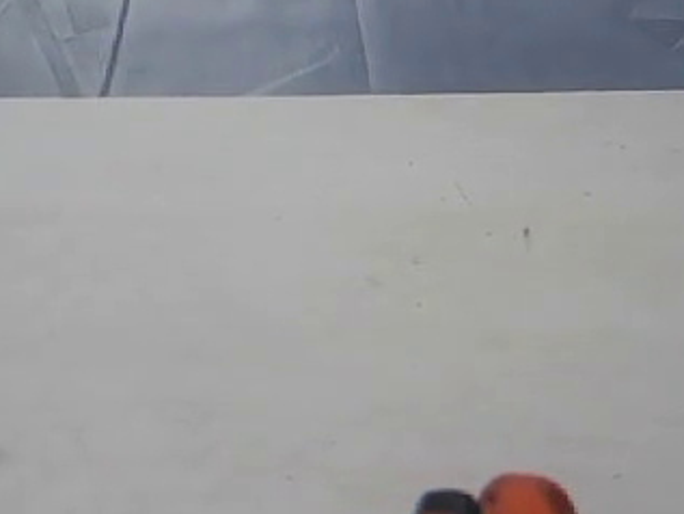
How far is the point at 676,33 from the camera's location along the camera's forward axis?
75.5 centimetres

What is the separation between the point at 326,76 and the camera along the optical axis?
2.838 feet

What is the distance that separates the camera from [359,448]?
0.410 metres

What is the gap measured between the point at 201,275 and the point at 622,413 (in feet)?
0.758

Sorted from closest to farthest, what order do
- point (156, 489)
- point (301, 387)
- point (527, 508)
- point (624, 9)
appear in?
point (527, 508), point (156, 489), point (301, 387), point (624, 9)

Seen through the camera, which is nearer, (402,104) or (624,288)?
(624,288)

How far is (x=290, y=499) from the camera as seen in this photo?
0.391 m

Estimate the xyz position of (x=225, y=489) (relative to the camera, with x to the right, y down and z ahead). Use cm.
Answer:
(-4.3, 8.6, 40.2)

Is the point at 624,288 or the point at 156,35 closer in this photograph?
the point at 624,288

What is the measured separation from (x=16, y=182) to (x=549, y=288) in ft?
1.135

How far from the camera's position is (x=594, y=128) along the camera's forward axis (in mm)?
623

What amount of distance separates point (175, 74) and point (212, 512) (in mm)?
577

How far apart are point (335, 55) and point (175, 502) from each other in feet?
1.706

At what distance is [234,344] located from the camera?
1.587 ft

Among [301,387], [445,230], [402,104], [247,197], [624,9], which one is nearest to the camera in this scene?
[301,387]

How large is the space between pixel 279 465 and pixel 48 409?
11.3 cm

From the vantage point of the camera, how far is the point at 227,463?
0.415 metres

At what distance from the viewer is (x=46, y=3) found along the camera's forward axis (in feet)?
2.997

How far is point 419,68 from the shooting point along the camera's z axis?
0.835 m

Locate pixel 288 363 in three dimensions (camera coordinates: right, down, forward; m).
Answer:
(-0.023, 0.046, 0.464)

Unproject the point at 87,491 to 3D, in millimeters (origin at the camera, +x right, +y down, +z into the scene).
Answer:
(-95, 88, 414)

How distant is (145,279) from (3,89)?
0.487 meters

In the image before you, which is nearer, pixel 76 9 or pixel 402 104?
pixel 402 104
